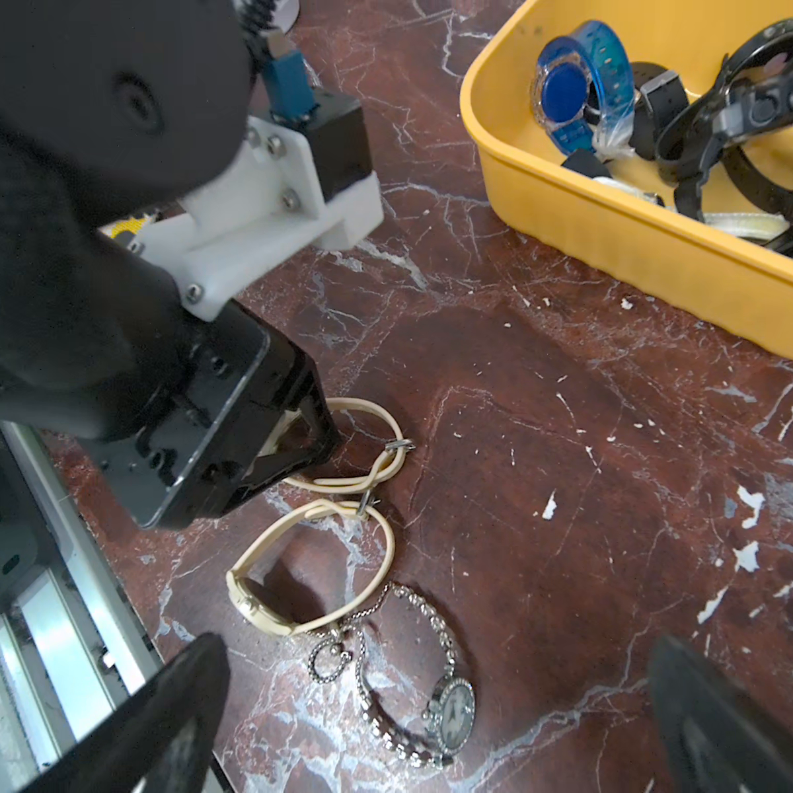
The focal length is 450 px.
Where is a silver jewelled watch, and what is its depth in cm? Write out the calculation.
Position in the image: (451, 706)
Edge pixels: (347, 618), (469, 733)
Apparent span = √((469 − 347)² + (733 − 618)²) = 168 px
Real span ≈ 7.0 cm
Depth = focal length × real span / apparent span = 450 × 7.0 / 168 = 18.8 cm
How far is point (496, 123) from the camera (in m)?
0.272
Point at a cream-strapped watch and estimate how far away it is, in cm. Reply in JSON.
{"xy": [248, 604], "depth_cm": 18.8}
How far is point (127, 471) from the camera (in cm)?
13.8
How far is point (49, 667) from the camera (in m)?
0.229
